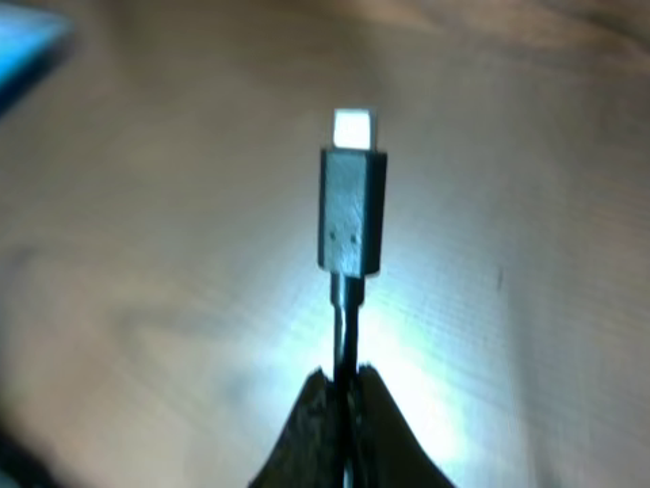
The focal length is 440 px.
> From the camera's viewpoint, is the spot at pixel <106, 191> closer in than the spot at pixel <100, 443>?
Yes
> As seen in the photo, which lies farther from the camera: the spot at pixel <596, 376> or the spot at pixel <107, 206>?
spot at pixel <107, 206>
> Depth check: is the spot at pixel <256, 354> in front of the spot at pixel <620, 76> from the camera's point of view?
No
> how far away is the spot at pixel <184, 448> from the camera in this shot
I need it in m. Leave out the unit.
0.294
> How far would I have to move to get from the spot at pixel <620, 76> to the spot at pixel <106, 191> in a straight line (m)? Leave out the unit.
0.280
